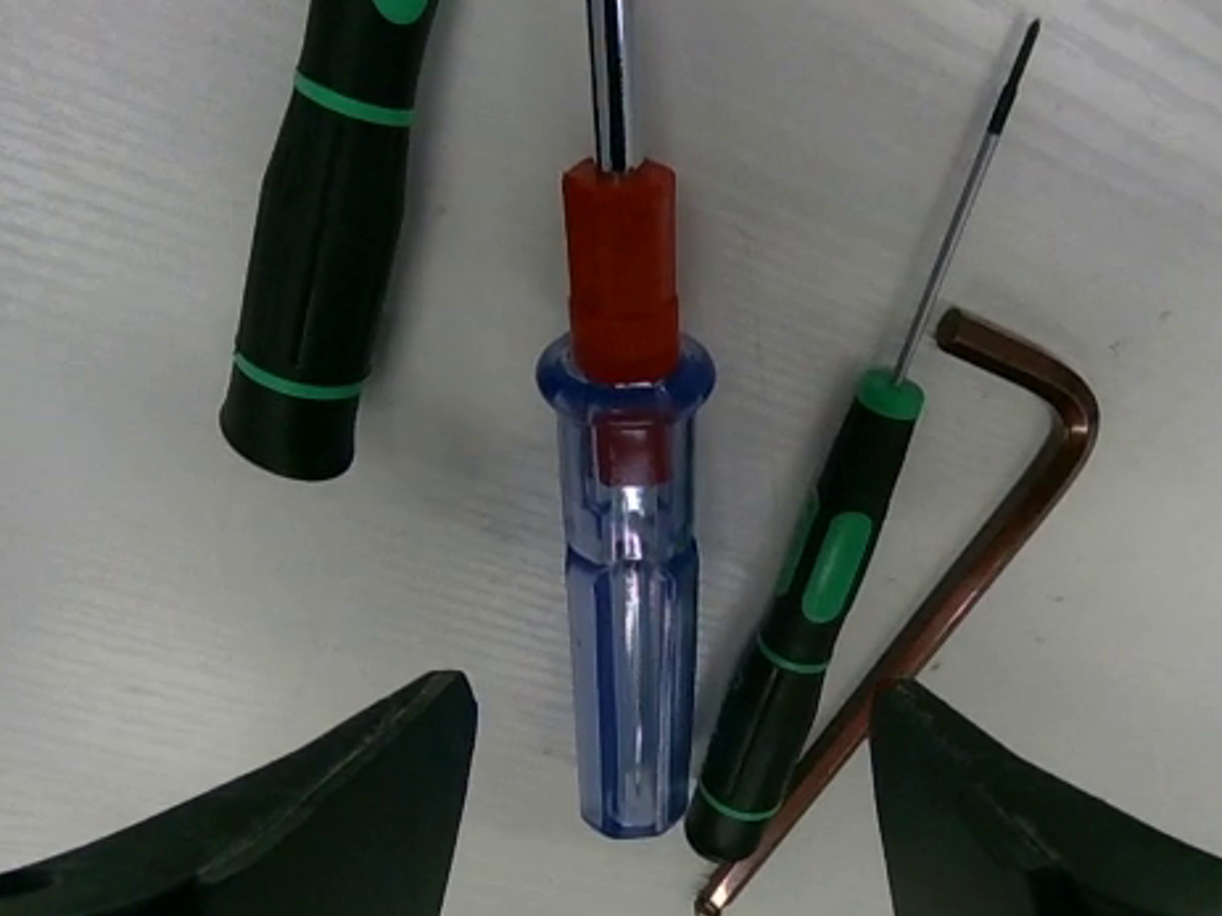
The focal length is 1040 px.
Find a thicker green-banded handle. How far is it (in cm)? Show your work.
Position in the image: (339, 196)
Endpoints: (261, 184), (401, 209)
Size in the image = √((401 − 261)² + (209 − 184)²) = 142 px
Actual size ≈ 1.6 cm
Depth = focal length × actual size ÷ size in the image = 1040 × 1.6 ÷ 142 = 11.7 cm
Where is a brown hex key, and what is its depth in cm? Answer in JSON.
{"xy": [964, 584], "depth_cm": 18.1}
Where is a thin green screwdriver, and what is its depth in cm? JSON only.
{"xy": [798, 640], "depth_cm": 17.2}
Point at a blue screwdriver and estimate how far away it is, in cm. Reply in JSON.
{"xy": [618, 587], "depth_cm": 15.4}
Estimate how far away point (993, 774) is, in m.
0.102
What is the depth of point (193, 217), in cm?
12.9
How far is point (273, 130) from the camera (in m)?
0.124
